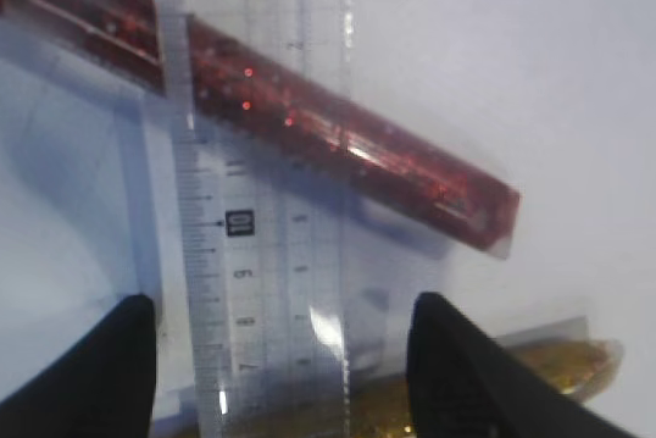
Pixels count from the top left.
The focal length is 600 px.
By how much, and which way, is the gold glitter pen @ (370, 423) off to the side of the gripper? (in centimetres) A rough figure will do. right 2 cm
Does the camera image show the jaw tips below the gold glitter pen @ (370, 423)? no
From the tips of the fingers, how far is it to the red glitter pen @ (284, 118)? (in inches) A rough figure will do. 2 in
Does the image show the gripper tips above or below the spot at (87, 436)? above
